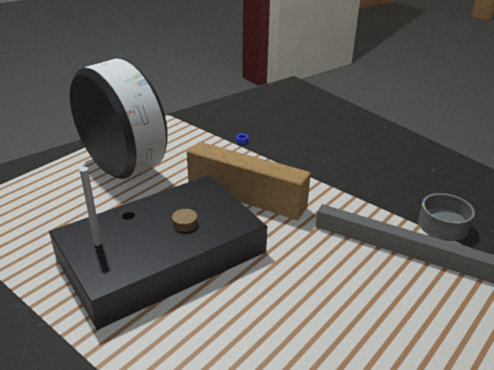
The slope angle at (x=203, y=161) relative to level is 89°.
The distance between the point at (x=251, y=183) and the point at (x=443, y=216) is 5.3 inches.
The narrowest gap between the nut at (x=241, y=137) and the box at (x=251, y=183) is 2.3 inches.
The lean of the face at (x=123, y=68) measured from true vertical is 78°.
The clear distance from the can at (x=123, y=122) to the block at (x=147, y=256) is 1.3 inches.
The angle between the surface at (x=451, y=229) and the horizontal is 89°.
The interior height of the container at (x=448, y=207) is 0.5 inches.
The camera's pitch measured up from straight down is 56°.
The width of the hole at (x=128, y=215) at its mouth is 0.3 inches.
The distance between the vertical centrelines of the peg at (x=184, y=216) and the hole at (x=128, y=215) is 1.5 inches.
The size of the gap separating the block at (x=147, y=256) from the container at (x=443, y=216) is 4.3 inches.
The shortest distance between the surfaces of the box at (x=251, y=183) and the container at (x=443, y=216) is 3.0 inches.
